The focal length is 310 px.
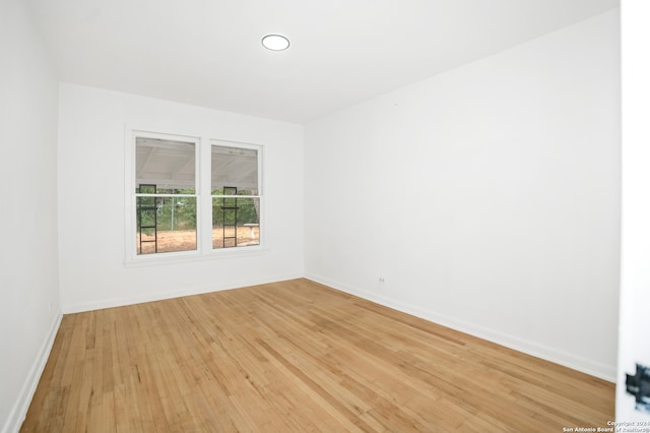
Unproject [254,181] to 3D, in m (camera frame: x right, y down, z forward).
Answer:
(-1.24, -0.61, 5.36)

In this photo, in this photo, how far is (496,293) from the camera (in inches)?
118

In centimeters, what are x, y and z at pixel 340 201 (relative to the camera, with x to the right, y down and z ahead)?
(25, -24, 489)

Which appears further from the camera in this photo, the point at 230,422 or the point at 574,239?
the point at 574,239

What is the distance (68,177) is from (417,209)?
4.27 metres

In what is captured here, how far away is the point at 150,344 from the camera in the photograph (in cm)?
295

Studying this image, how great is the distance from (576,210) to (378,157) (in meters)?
2.31

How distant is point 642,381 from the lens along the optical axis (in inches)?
23.8

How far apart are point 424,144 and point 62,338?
435cm

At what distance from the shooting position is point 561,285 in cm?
259

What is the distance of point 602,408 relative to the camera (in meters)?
2.02

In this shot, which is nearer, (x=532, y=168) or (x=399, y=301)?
(x=532, y=168)

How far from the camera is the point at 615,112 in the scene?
2.30 metres

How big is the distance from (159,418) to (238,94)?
11.9 feet

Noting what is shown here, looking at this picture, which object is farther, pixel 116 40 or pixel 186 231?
pixel 186 231

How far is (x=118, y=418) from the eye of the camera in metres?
1.92

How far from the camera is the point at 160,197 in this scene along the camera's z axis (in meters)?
4.45

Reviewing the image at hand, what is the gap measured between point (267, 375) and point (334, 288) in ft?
8.66

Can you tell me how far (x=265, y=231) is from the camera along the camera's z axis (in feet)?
17.5

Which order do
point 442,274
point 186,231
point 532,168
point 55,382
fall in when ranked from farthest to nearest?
point 186,231 > point 442,274 > point 532,168 > point 55,382

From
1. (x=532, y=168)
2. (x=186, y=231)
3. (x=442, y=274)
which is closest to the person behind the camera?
(x=532, y=168)

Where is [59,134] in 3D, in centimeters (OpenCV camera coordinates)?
(-318, -98, 367)

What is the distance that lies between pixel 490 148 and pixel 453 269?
1.31m
